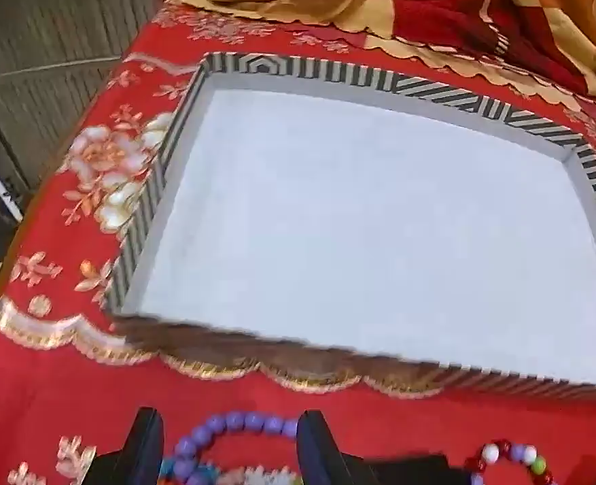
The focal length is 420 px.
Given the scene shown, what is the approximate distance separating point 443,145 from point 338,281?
15.8cm

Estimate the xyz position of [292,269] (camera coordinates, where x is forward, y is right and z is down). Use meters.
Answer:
(0.231, -0.003, 0.015)

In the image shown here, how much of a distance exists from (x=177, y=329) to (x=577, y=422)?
23.7 cm

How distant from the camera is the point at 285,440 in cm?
17.9

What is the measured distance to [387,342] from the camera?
21.2 cm

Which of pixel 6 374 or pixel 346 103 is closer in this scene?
pixel 6 374

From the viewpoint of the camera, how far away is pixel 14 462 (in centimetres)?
15.0

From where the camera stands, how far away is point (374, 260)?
241mm

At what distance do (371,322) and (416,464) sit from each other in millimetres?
80

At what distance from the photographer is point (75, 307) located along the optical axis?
0.205 m

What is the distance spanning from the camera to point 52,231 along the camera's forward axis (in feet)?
0.733

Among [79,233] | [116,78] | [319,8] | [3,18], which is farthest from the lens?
[3,18]

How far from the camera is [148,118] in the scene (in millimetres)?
304

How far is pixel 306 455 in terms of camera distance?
0.335 ft

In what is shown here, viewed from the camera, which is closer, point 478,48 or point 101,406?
point 101,406

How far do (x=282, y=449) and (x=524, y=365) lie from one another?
0.149 m

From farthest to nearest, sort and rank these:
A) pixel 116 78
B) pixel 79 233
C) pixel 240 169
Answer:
pixel 116 78, pixel 240 169, pixel 79 233

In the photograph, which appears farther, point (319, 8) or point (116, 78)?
point (319, 8)

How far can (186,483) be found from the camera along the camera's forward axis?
0.153 meters

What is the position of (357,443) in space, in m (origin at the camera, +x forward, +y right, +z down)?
(0.182, 0.031, 0.093)

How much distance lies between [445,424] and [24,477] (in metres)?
0.216

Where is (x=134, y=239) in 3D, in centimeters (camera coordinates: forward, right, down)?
(20.1, -8.2, -0.3)

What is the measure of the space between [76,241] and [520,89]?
45.9 cm
